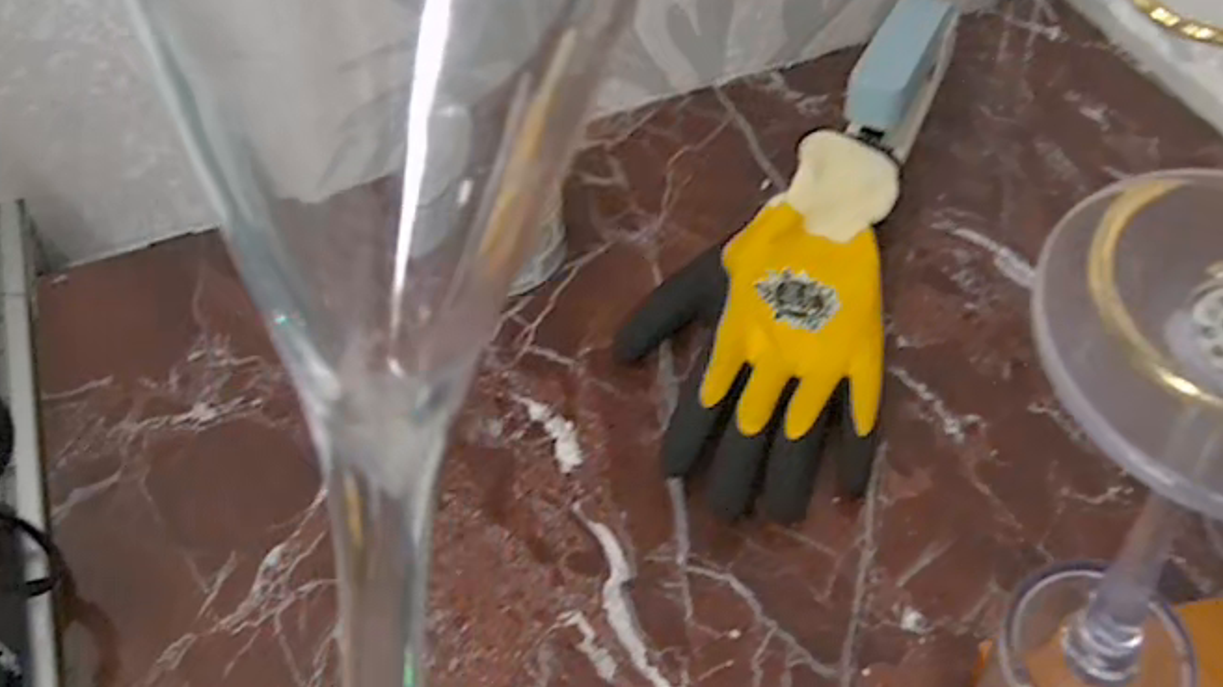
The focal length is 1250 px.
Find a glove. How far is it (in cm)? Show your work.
Location: (784, 397)
Endpoints: (636, 311), (883, 333)
Apparent span = √((883 − 636)² + (333 − 311)²) = 248 px
Real span ≈ 12.8 cm
Depth = focal length × real span / apparent span = 1250 × 12.8 / 248 = 64.5 cm
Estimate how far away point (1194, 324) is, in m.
0.217
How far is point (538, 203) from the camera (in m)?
0.101
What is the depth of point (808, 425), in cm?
60.0
